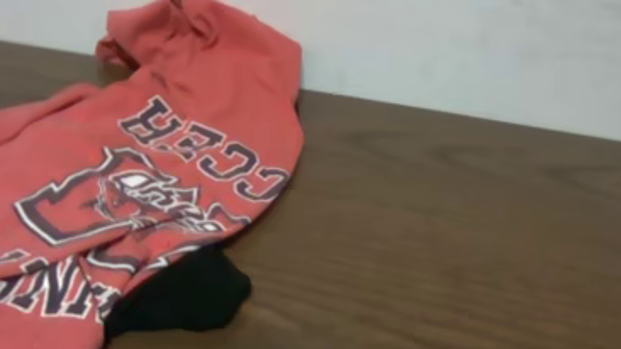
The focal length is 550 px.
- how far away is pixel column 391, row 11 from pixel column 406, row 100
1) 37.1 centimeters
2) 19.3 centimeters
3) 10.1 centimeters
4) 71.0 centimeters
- 3)
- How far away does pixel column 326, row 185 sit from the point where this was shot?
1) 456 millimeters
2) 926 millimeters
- 1)
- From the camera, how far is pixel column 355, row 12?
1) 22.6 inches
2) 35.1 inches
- 1)
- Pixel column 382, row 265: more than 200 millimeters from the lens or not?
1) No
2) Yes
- 2)
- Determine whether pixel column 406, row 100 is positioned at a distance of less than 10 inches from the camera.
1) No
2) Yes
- 1)
